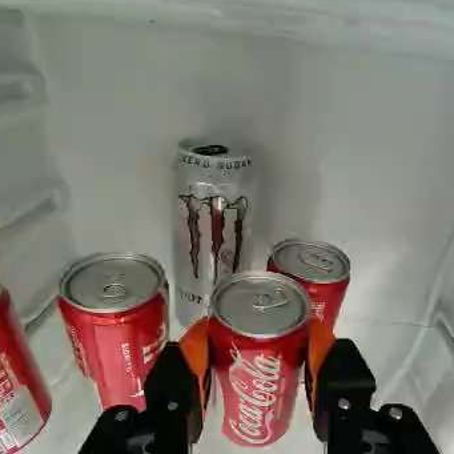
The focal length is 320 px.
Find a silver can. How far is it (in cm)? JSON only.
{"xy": [213, 172], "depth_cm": 20.7}
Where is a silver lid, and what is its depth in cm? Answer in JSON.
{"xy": [256, 302], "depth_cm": 15.3}
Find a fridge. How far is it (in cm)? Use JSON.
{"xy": [445, 108], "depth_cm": 24.5}
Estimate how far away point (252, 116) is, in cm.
25.5
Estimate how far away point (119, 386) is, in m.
0.173
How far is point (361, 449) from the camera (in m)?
0.108
